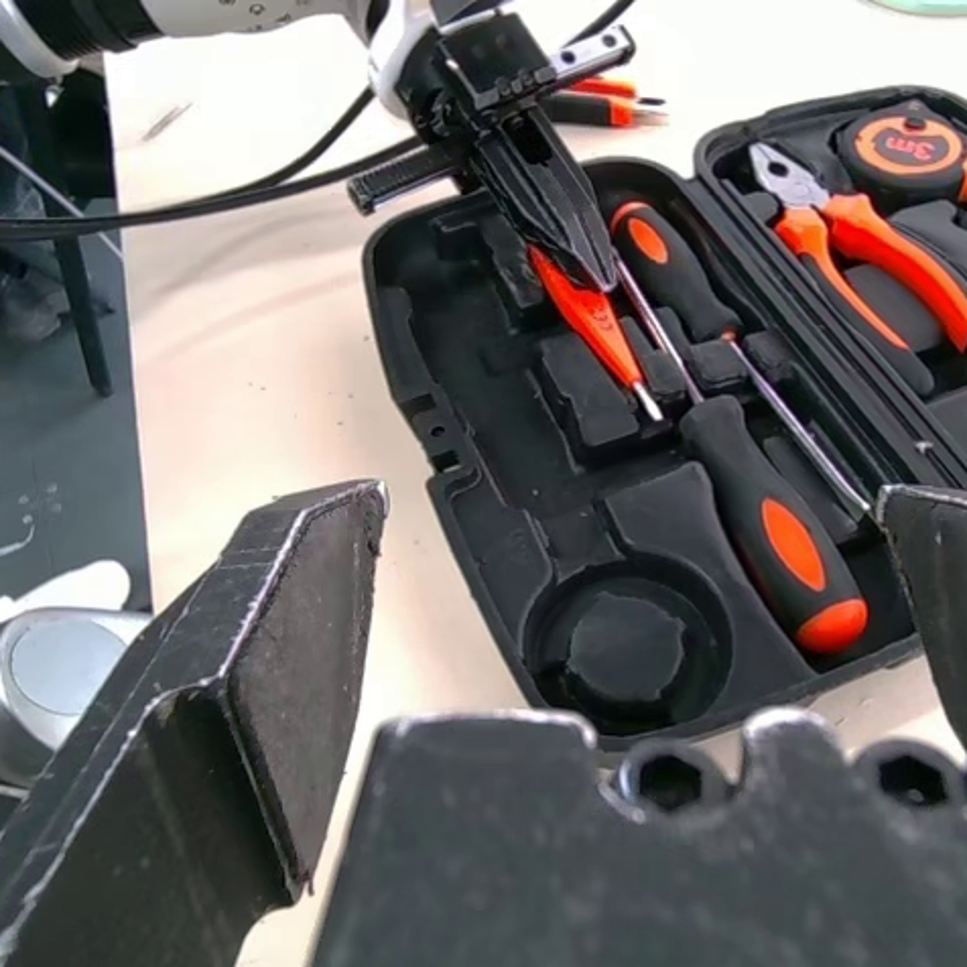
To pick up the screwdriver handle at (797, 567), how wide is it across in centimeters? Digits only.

2.5

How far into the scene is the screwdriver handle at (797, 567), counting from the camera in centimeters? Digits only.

23.3

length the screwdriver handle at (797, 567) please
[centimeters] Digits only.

9.0

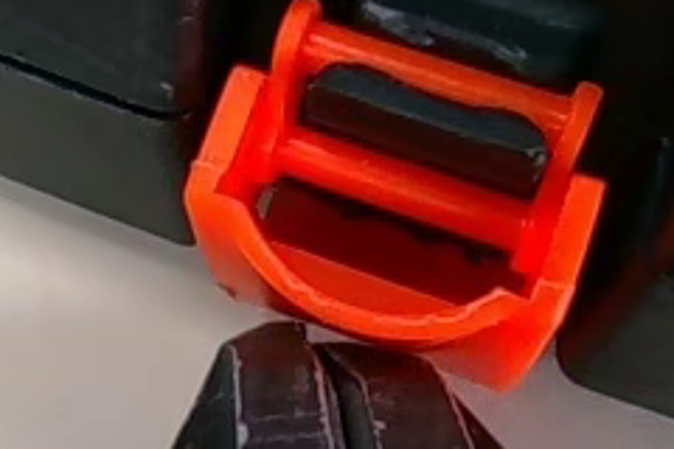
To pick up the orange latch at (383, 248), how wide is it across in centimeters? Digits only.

2.7

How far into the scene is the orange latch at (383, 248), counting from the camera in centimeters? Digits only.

8.7

